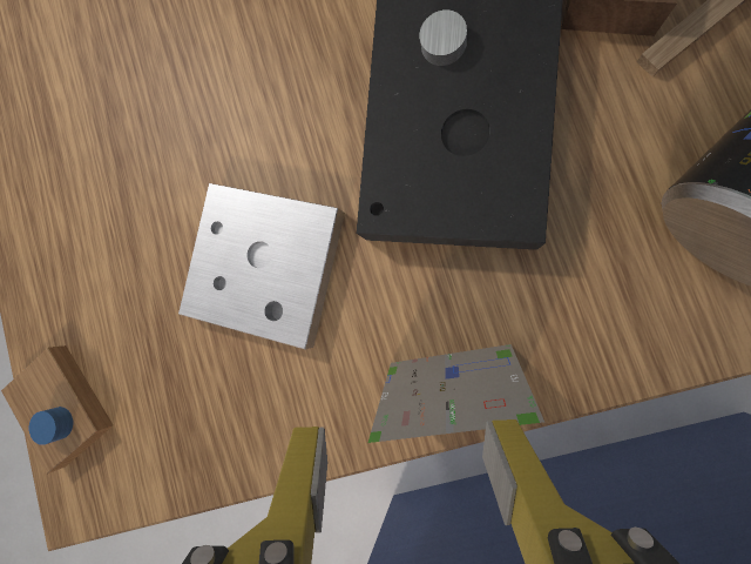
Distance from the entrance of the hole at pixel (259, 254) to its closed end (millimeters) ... 4
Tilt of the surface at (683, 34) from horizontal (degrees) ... 0
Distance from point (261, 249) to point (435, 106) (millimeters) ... 128
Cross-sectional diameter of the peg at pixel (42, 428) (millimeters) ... 21
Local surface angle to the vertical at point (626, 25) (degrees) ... 0
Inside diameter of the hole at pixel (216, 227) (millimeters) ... 8
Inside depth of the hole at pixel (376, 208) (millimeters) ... 5
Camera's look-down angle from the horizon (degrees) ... 77
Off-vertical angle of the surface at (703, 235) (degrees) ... 0
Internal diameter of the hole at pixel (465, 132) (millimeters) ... 25
